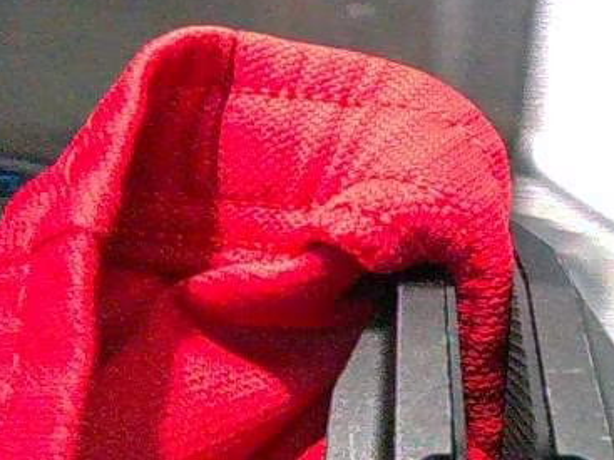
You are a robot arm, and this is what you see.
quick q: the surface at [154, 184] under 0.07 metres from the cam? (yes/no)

No.

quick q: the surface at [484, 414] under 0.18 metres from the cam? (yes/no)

Yes.

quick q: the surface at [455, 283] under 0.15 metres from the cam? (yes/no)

Yes.

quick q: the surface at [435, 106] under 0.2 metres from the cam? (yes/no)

Yes.

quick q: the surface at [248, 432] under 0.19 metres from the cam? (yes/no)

Yes.

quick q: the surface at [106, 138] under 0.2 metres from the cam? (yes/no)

Yes.

